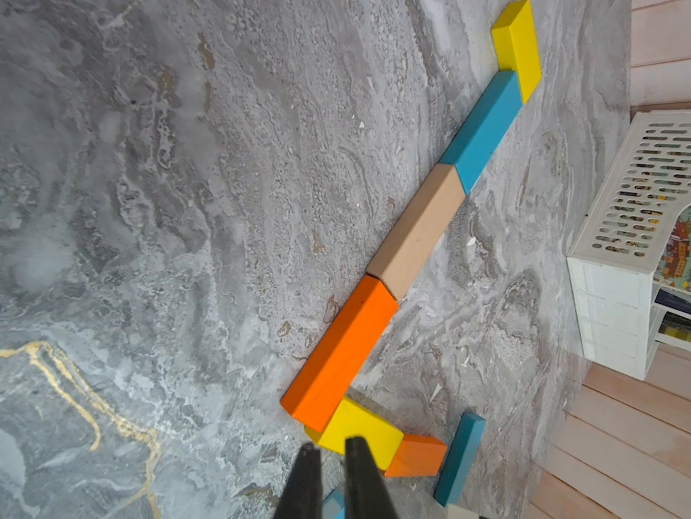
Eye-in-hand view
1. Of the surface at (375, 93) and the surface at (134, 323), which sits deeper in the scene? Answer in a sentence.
The surface at (375, 93) is the farther one.
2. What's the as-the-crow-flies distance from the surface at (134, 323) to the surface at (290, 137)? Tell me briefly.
Looks like 10.3 centimetres.
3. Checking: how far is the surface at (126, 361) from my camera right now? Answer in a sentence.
It's about 14.4 centimetres away.
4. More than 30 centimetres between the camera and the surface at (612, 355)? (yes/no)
Yes
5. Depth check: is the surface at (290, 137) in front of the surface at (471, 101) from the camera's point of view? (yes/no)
Yes
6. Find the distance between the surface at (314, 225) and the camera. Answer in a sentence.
It's about 19.1 centimetres away.
